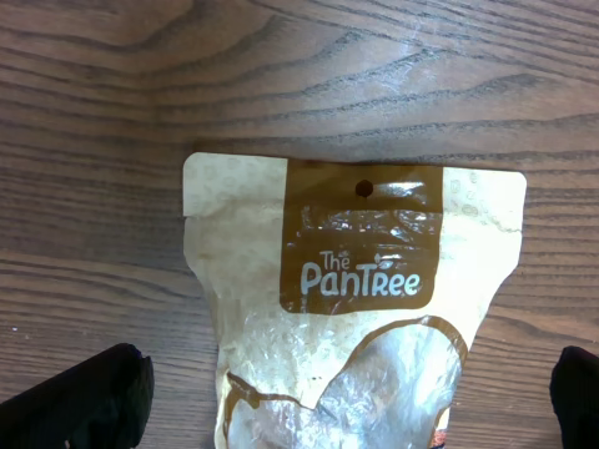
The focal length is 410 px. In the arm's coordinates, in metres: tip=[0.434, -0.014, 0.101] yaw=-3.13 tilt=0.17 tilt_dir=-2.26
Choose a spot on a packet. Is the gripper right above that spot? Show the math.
Packet: at (352, 257)
Spot straight below the gripper: (316, 244)
Gap right in the image ≈ 0.016 m
Gap up in the image ≈ -0.006 m
Image right, in the arm's axes = (cos(yaw), sin(yaw)) = (cos(-3.13), sin(-3.13)) = (-1.000, -0.012)
Image up, in the arm's axes = (-sin(yaw), cos(yaw)) = (0.012, -1.000)
Move = gap right * image right + gap up * image up = 0.016 * (-1.000, -0.012) + (-0.006) * (0.012, -1.000) = (-0.016, 0.006) m
New position = tip + move = (0.434, -0.014) + (-0.016, 0.006) = (0.418, -0.008) m
Distance to move = sqrt((-0.016)^2 + 0.006^2) = 0.017 m
Lined up (within 0.02 m)? 0.017 < 0.02, so yes
